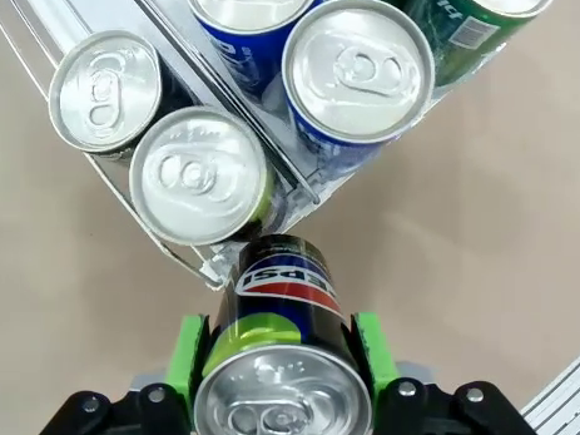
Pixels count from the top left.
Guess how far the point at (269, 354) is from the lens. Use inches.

Approximately 4 inches.

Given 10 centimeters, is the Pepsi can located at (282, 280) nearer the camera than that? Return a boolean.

False

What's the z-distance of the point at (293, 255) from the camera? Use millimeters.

Approximately 178 millimeters.

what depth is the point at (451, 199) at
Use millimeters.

Approximately 287 millimeters.

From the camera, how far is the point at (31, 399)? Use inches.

Approximately 12 inches.

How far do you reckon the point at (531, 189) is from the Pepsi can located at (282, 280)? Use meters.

Approximately 0.22 meters.

